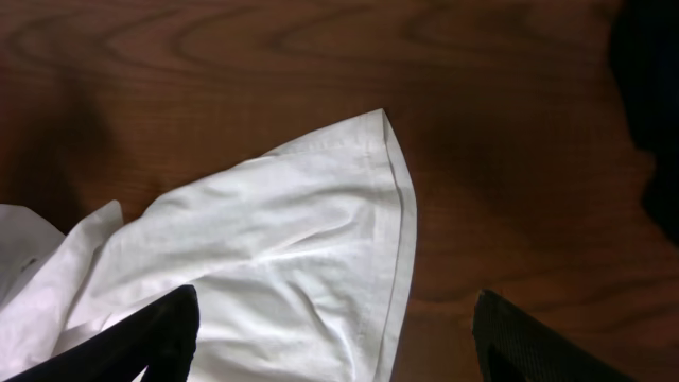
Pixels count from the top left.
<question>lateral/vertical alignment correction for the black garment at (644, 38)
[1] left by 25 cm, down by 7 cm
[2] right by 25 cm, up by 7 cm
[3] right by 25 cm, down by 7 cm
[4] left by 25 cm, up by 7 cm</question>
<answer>2</answer>
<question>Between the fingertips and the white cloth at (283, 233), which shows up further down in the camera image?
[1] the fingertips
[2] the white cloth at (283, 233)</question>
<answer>1</answer>
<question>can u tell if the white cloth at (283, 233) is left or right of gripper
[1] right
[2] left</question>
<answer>2</answer>
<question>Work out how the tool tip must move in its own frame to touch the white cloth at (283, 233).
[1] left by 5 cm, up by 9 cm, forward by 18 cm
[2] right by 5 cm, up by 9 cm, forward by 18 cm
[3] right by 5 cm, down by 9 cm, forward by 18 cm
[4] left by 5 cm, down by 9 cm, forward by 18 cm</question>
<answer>4</answer>
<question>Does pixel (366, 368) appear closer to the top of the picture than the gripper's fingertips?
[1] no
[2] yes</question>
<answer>1</answer>
